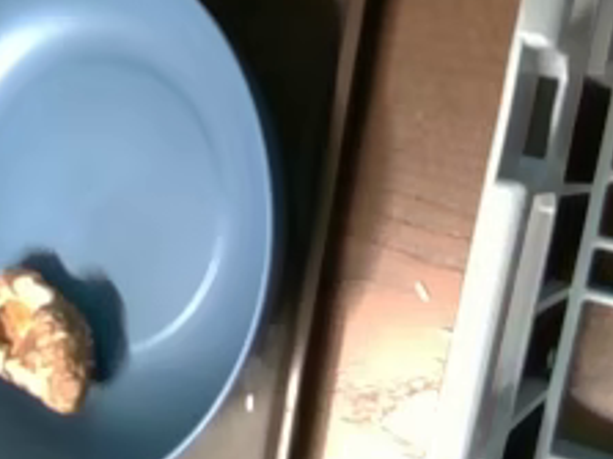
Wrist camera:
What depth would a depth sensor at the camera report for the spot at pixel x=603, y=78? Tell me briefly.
Around 9.7 inches.
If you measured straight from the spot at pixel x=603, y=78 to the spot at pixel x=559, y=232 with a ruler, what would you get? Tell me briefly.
Close to 1.8 inches.
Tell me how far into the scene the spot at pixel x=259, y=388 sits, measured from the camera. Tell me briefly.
Roughly 12.9 inches from the viewpoint.
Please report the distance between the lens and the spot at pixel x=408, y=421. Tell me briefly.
Close to 12.2 inches.
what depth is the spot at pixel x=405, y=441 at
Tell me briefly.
About 12.2 inches.
